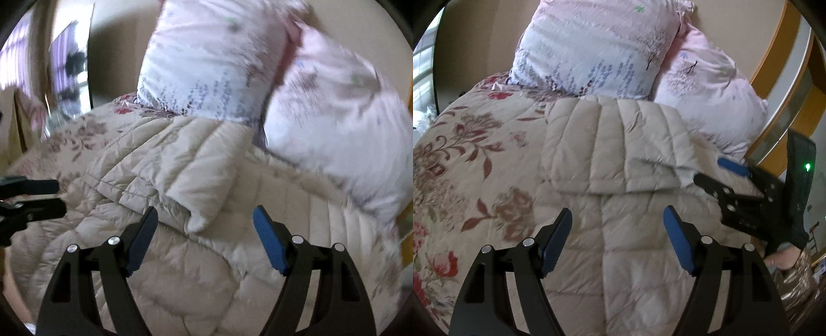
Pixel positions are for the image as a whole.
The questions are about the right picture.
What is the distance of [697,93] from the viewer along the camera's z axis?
1.213ft

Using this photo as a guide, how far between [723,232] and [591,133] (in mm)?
267

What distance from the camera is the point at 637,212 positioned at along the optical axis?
7.33 inches

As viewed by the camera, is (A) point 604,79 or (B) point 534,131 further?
(A) point 604,79

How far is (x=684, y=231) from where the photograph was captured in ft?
0.266

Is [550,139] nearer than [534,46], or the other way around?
[550,139]

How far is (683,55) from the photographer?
33.7 centimetres

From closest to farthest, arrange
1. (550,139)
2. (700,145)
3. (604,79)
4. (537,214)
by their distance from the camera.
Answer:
(537,214) → (550,139) → (604,79) → (700,145)

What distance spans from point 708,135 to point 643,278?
1.452ft

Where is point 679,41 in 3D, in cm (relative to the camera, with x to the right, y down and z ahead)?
(17.3, -36.5, 32.4)

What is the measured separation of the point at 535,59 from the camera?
273 millimetres

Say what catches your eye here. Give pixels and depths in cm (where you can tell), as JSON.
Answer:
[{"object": "floral bedspread", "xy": [464, 144]}, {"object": "beige quilted puffer jacket", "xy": [609, 160], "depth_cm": 19.5}]

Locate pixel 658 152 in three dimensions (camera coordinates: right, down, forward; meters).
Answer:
(0.056, -0.024, 0.223)

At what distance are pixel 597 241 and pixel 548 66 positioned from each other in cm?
37.2

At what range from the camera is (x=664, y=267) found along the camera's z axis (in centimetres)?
15.1

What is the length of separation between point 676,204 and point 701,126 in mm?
300

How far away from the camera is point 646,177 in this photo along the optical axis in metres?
0.202

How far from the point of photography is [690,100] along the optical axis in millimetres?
377
